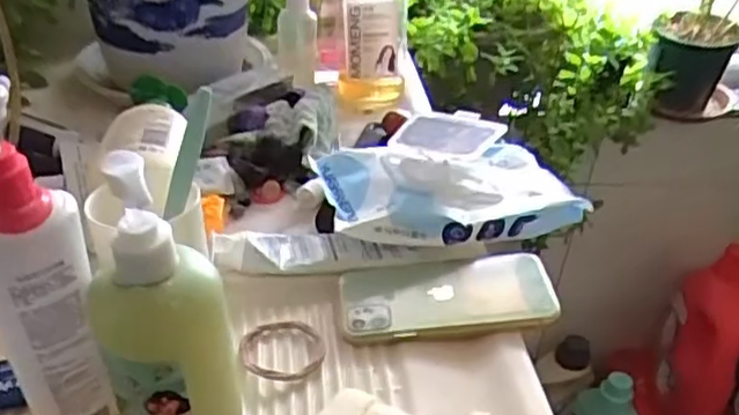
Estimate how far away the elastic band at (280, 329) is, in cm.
50.9
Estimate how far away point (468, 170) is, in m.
0.563
